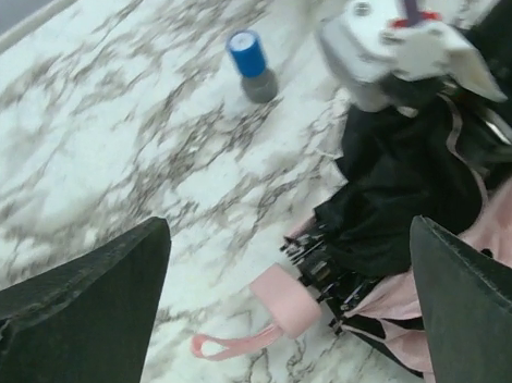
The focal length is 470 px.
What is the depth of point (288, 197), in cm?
38.0
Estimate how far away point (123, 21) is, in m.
0.54
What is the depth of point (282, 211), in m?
0.37
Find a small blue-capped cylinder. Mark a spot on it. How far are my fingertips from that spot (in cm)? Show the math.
Where the fingertips would meet: pixel (288, 227), depth ≈ 14.9 cm
Small blue-capped cylinder: pixel (244, 47), depth ≈ 38.4 cm
Ahead = object depth − fingertip depth = 38.4 − 14.9 = 23.5 cm
Right of the fingertips ≈ -4.8 cm
Down from the fingertips ≈ -11.7 cm
Total distance = √(ahead² + right² + down²) = √(23.5² + (-4.8)² + (-11.7)²) = 26.7 cm
